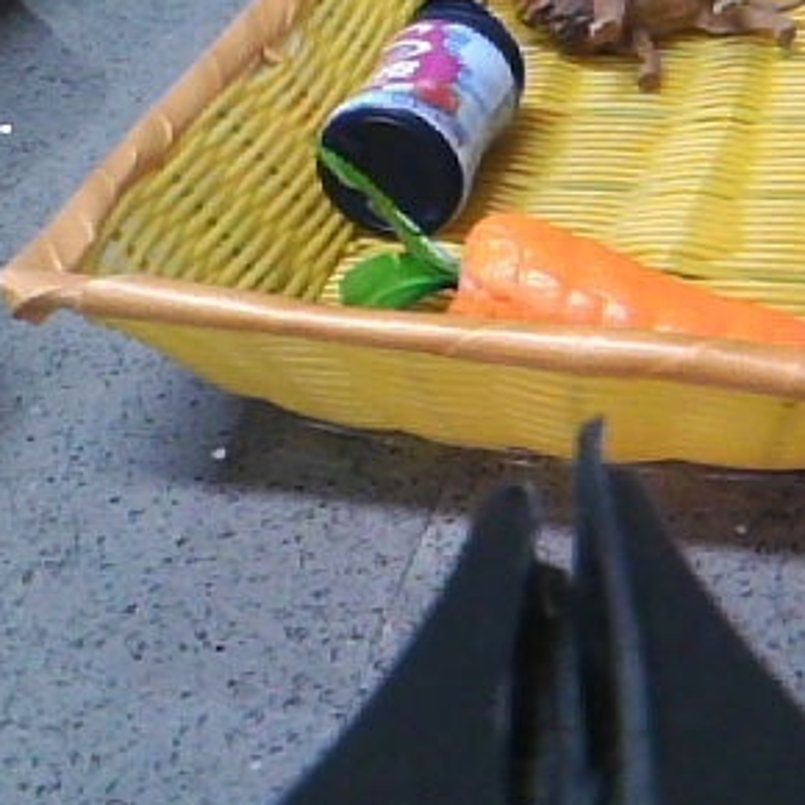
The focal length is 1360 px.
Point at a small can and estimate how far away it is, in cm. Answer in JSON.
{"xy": [423, 123], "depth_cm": 39.8}
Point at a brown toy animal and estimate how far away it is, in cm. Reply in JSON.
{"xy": [620, 6], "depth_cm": 49.3}
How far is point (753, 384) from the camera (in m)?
0.282
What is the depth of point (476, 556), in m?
0.097
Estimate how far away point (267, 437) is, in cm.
36.7
